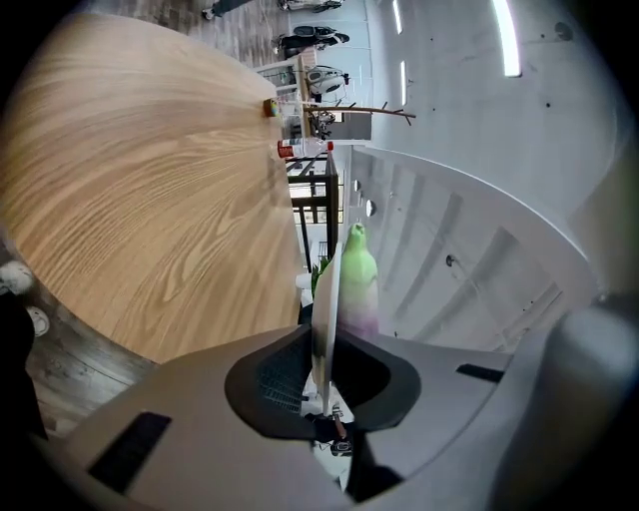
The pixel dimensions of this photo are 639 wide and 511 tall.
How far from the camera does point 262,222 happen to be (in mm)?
444

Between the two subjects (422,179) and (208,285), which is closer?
(208,285)

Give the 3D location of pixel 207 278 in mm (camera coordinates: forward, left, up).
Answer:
(223, 191, -44)

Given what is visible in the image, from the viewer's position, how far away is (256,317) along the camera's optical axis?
393 mm

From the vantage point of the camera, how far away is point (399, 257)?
518.0 cm

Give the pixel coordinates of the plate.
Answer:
(324, 309)

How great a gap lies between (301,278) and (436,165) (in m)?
1.777

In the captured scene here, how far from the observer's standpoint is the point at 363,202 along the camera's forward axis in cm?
693.6

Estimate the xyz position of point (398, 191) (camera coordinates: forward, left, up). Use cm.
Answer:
(481.3, -288.2, 224.0)

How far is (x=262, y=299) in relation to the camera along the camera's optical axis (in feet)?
1.440

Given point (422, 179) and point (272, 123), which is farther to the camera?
point (422, 179)

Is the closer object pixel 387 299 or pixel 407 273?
pixel 407 273

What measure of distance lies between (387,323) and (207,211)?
6.596m

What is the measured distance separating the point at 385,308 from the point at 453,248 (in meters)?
4.064

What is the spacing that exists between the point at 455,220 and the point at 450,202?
42.1cm

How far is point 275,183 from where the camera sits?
0.540 metres

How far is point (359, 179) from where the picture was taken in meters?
6.359

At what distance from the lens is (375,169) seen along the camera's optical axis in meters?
6.116
